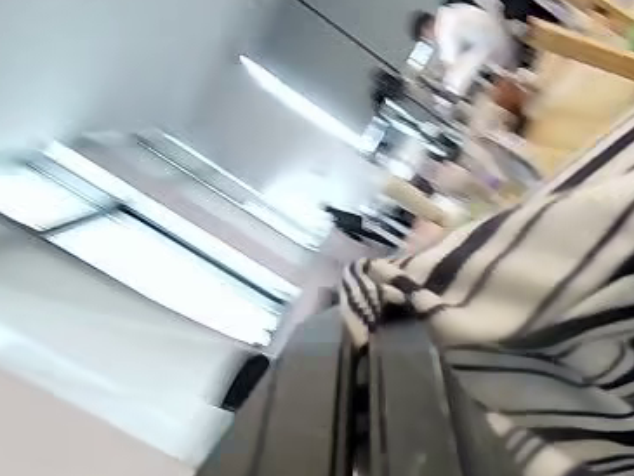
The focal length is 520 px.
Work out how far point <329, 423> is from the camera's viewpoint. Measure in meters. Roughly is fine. about 0.07m
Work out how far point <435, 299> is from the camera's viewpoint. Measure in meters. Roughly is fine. about 0.10m
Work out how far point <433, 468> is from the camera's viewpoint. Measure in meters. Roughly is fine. about 0.06m
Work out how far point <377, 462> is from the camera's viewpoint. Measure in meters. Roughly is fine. about 0.06m
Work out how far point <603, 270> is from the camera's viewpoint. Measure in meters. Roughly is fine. about 0.10m
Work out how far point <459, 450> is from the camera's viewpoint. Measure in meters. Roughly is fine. about 0.06m
